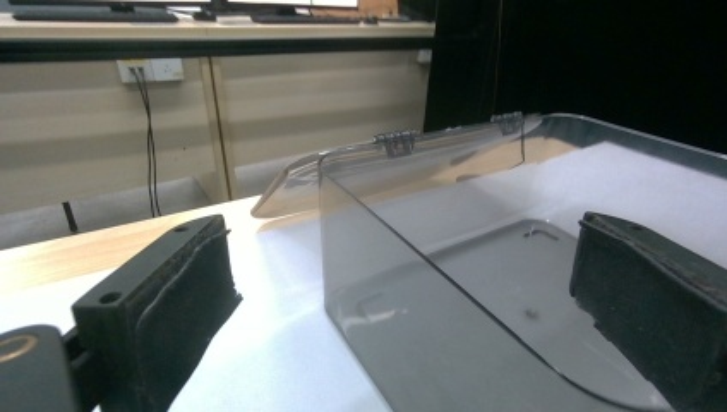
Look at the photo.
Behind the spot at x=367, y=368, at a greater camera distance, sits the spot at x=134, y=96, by 0.927 meters.
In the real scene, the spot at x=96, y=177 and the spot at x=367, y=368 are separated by 1.303 meters, point to point.
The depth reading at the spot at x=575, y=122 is 0.294 meters.
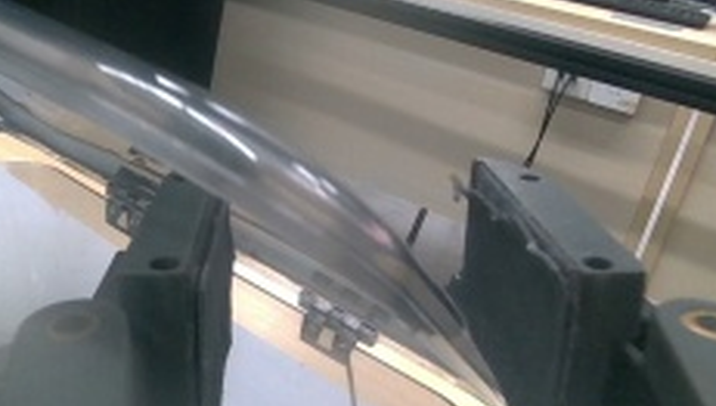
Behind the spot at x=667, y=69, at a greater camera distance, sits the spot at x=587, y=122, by 0.407 meters.
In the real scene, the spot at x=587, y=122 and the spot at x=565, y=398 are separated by 1.310 meters, point to point.
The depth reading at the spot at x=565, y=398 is 0.081 meters.
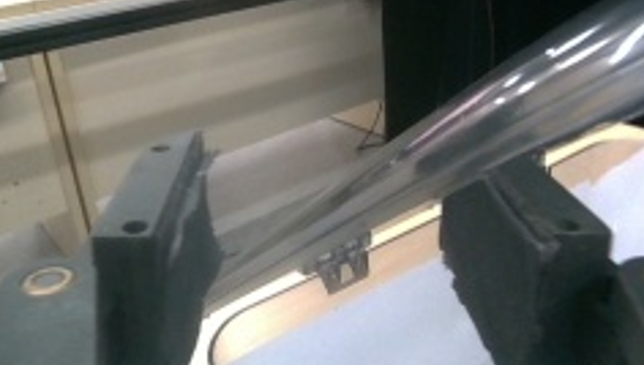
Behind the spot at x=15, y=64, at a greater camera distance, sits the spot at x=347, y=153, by 0.896 meters.
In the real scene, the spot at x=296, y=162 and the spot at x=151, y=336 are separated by 1.945 meters, point to point.
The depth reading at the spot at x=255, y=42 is 1.522 meters.
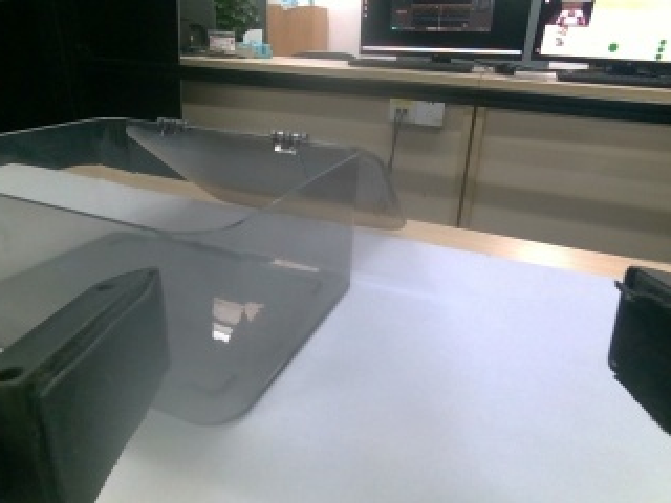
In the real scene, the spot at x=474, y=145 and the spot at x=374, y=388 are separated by 1.311 meters, point to point.
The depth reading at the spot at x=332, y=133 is 1.544 meters.
